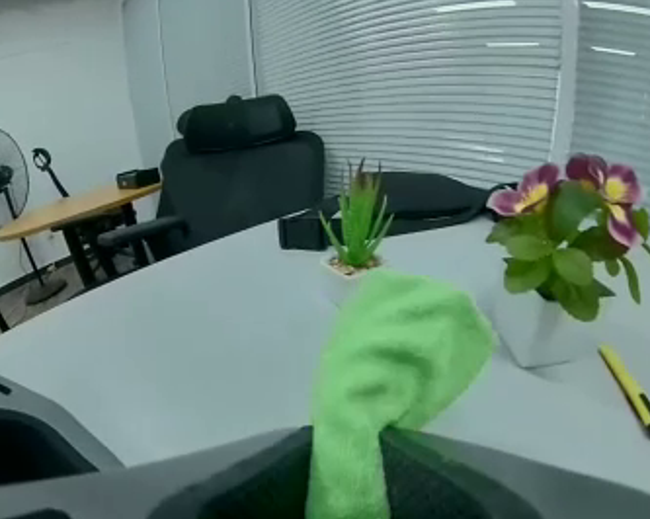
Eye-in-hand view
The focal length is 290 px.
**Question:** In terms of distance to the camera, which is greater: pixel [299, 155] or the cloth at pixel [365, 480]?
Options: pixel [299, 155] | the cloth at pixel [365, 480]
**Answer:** pixel [299, 155]

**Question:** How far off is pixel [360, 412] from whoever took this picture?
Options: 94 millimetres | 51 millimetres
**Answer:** 94 millimetres

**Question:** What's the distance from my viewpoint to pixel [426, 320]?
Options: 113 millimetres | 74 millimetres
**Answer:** 113 millimetres

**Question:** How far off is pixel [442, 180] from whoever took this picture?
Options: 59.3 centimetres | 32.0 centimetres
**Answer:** 59.3 centimetres

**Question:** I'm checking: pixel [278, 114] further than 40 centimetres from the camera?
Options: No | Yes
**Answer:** Yes

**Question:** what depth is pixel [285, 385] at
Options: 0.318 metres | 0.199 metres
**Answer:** 0.199 metres

